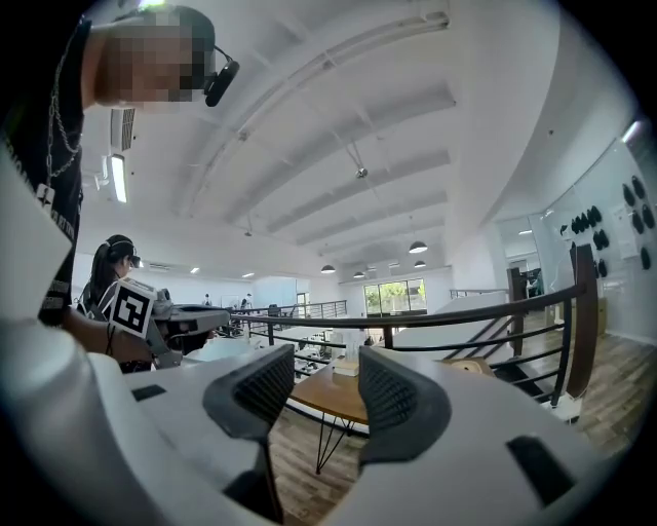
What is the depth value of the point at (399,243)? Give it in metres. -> 5.89 metres from the camera.
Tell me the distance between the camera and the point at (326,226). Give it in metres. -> Its depth is about 5.26 metres.
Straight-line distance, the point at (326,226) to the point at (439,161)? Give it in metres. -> Just about 3.76 metres.
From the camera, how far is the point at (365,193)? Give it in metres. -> Roughly 3.55 metres from the viewpoint.
